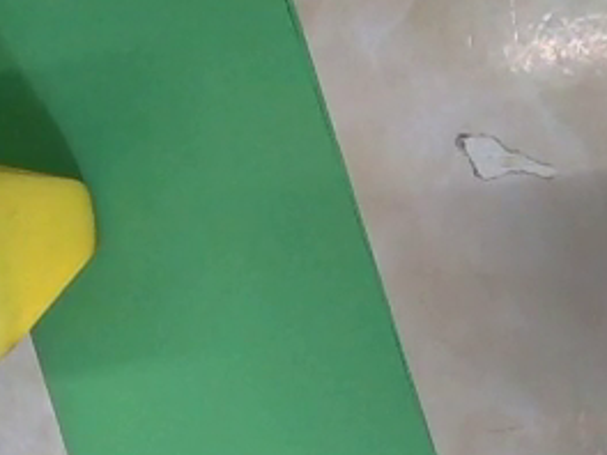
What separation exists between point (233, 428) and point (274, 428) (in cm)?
1.3

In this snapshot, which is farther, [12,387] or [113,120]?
[12,387]

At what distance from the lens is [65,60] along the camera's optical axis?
0.208m

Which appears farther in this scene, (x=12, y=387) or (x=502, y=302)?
(x=12, y=387)

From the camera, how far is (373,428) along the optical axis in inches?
6.65

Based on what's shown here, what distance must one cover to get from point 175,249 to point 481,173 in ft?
0.269

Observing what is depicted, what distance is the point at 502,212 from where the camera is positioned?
137mm

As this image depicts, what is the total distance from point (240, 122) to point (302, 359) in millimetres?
47

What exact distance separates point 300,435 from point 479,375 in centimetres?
4.9

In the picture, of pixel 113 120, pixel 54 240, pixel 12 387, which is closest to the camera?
pixel 54 240

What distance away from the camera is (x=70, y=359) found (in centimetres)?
24.2

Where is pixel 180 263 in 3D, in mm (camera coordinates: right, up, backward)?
(-26, -7, -197)

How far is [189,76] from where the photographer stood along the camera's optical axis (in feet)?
0.589

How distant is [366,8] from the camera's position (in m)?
0.145

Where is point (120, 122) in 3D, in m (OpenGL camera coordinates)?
(-0.040, 0.023, -0.200)

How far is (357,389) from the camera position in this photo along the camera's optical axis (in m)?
0.169

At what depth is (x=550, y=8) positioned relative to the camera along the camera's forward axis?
0.123 meters

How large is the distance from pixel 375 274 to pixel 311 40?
4.2cm

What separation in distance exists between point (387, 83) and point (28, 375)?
6.28 inches

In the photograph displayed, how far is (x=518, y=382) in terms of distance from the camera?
14.4 cm

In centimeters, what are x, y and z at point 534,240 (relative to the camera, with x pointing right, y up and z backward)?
(3.5, -0.2, -13.4)

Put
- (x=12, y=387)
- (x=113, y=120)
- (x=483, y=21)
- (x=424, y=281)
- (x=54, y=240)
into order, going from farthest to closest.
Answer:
(x=12, y=387) → (x=113, y=120) → (x=54, y=240) → (x=424, y=281) → (x=483, y=21)

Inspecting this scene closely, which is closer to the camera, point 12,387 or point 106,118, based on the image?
point 106,118
